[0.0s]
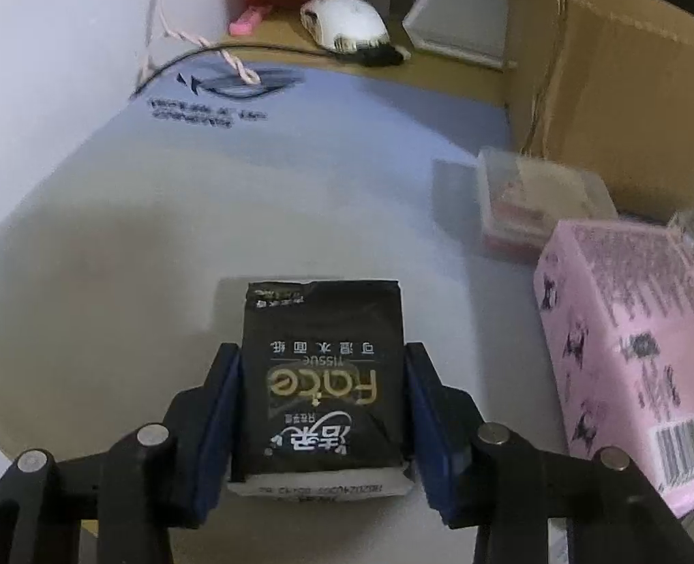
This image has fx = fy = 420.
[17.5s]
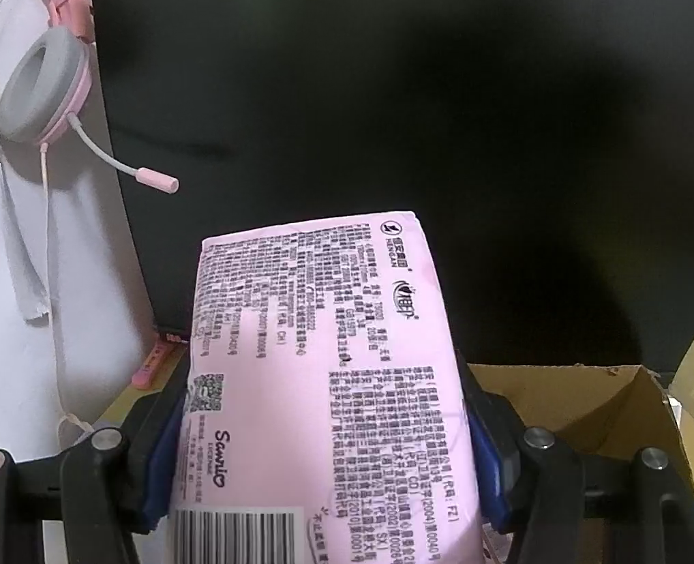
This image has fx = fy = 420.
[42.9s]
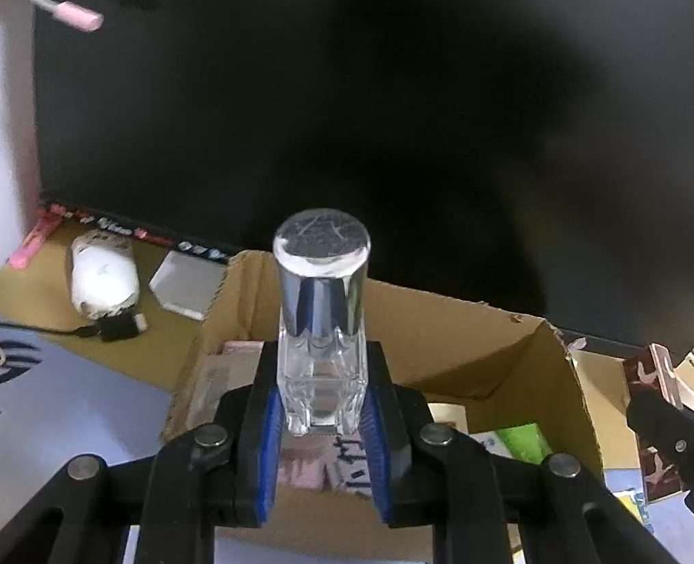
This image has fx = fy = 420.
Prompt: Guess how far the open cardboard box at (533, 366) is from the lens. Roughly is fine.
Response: 12 in

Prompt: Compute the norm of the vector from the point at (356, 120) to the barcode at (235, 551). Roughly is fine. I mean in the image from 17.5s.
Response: 8 in

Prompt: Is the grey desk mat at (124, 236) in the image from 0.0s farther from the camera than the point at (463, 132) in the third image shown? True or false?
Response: false

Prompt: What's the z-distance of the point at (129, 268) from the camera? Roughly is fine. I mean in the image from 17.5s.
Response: 18 in

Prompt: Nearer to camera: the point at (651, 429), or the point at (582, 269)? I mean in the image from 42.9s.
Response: the point at (651, 429)

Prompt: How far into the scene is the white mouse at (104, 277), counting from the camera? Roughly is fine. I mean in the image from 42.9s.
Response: 12 in

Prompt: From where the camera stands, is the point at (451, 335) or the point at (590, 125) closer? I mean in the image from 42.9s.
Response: the point at (590, 125)

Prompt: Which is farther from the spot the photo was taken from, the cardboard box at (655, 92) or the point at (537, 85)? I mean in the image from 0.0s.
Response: the point at (537, 85)

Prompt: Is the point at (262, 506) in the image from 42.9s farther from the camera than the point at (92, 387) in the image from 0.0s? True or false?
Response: false

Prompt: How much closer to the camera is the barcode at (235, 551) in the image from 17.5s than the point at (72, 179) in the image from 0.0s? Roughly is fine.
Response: 5 in

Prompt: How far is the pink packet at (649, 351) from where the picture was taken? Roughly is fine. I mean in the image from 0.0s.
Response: 4 in

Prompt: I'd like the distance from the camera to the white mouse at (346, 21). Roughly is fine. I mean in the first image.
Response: 12 in

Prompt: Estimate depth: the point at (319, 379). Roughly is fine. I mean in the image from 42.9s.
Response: 4 in

